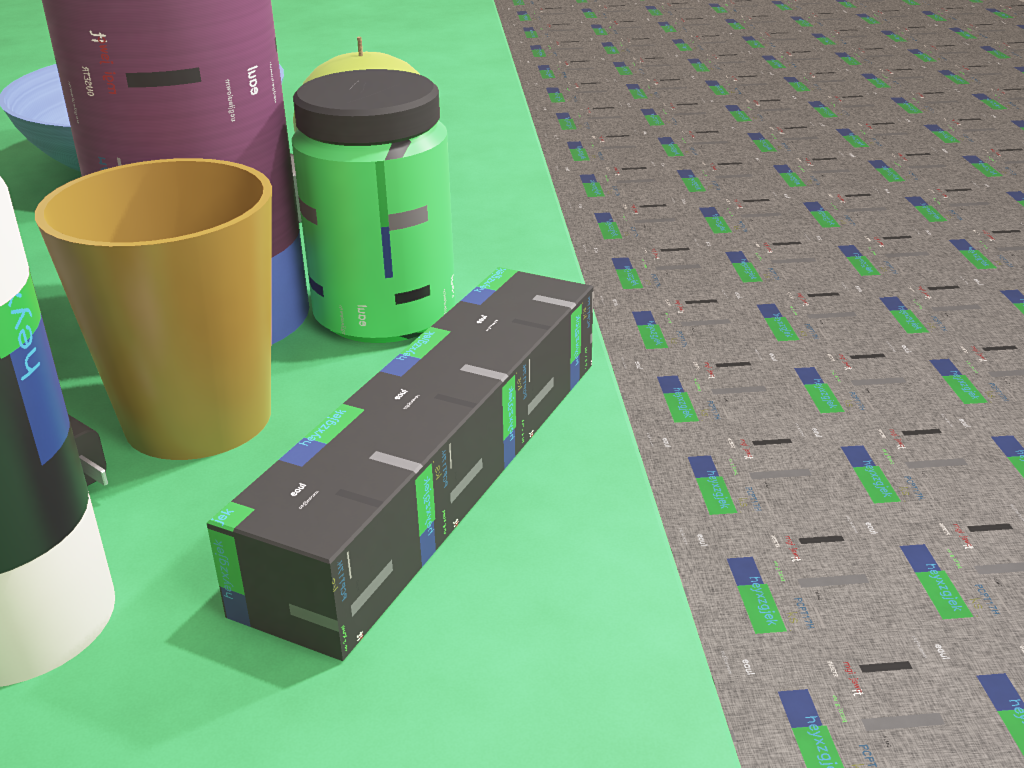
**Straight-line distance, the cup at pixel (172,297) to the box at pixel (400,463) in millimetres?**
About 101 millimeters apart.

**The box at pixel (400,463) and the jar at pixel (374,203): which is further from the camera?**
The jar is the more distant one.

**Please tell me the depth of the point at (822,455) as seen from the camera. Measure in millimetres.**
I'd estimate 1869 millimeters.

